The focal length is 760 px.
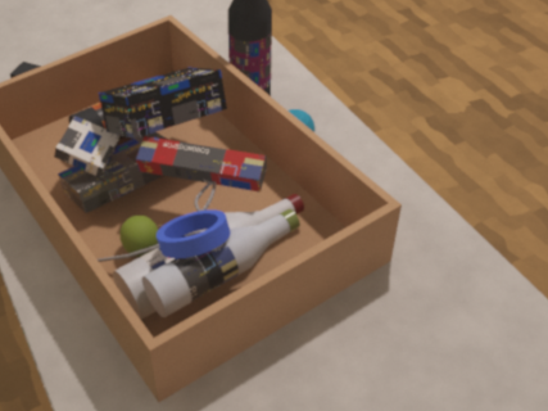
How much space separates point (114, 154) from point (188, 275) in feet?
1.099

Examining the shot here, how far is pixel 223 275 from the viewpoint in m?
1.012

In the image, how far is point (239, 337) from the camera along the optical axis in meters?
1.011

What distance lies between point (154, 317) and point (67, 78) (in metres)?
0.494

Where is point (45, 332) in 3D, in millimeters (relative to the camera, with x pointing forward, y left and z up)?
(1050, 319, -177)

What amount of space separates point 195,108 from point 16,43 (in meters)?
0.577

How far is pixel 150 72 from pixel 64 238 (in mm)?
490

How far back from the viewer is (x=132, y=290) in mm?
1013

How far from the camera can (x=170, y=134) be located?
4.375ft

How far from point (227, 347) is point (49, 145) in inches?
21.01

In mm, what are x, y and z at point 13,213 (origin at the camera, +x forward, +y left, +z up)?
(1199, 422, -15)

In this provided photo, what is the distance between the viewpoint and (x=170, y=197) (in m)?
1.228

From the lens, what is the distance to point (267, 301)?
0.999 m

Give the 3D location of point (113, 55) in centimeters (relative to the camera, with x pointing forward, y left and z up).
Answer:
(134.6, 29.1, 27.1)

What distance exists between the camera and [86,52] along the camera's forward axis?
4.281ft

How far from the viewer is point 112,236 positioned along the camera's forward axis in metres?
1.167

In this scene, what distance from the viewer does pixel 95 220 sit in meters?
1.190
